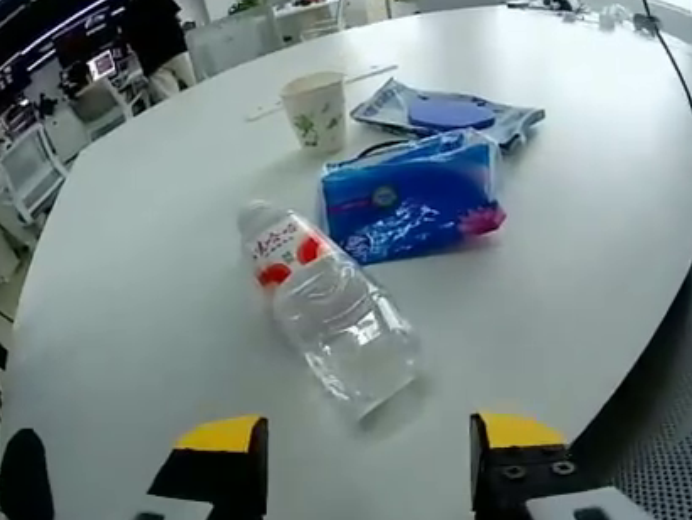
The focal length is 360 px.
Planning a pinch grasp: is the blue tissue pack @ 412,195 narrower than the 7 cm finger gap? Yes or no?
No

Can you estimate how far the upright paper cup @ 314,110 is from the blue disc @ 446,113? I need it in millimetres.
156 mm

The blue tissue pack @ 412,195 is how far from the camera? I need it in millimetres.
262 mm

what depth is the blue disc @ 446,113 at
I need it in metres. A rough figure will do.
0.39 m

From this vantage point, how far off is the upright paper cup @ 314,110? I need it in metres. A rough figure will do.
0.34 m

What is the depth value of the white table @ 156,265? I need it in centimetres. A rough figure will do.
31 cm

